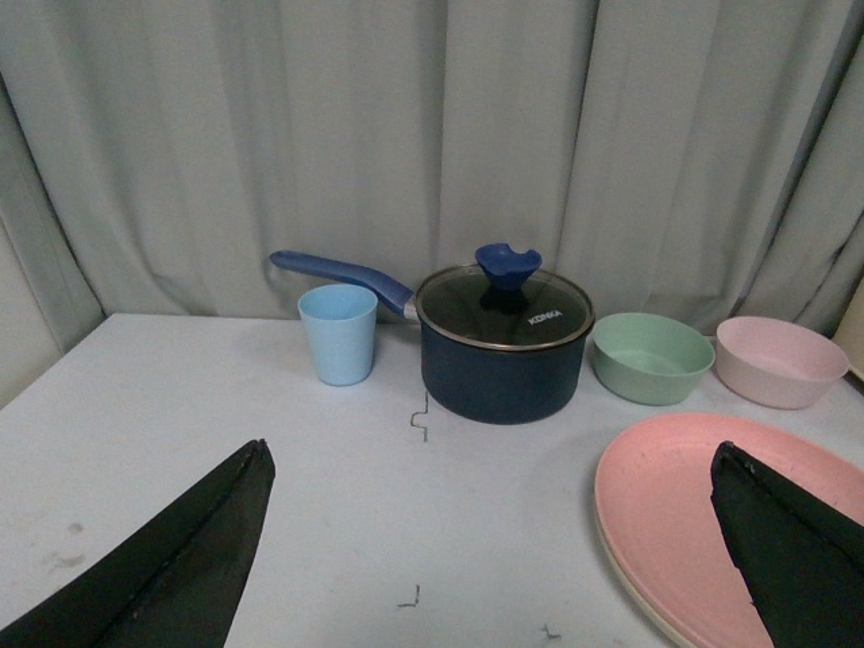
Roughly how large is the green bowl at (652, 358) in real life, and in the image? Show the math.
Real span ≈ 12.0 cm
Edge pixels: (593, 359), (713, 359)
Span in pixels = 713 - 593 = 120 px
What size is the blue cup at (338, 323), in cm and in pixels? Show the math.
Real span ≈ 10.4 cm
Edge pixels: (338, 284), (338, 385)
Span in pixels = 385 - 284 = 101 px
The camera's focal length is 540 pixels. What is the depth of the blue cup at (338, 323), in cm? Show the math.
Depth = focal length * real span / span in pixels = 540 * 10.4 / 101 = 55.6 cm
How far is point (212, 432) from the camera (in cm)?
49.3
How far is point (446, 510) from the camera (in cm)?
41.5
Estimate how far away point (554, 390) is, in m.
0.498
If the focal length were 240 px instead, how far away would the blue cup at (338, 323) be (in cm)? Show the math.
Depth = focal length * real span / span in pixels = 240 * 10.4 / 101 = 24.7 cm
